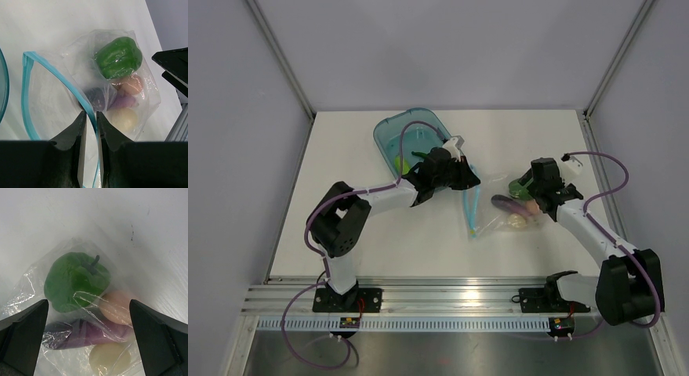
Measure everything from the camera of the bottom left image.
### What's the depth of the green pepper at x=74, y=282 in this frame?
approximately 184 millimetres

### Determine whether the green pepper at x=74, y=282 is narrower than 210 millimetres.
yes

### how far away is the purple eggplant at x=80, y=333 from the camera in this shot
approximately 225 millimetres

